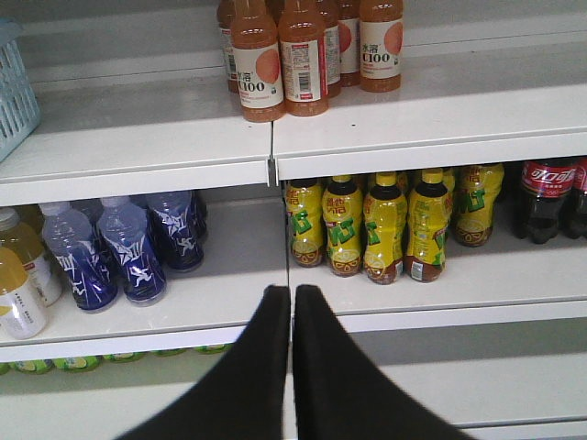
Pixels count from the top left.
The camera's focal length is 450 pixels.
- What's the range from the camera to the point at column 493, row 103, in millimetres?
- Approximately 638 millimetres
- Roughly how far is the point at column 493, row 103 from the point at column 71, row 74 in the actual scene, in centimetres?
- Approximately 72.5 centimetres
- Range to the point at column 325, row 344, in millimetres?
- Approximately 87 millimetres
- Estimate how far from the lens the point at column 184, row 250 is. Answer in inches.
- Approximately 32.7 inches
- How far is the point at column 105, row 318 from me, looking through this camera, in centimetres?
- Approximately 76.7 centimetres
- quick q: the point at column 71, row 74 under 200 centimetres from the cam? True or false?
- True
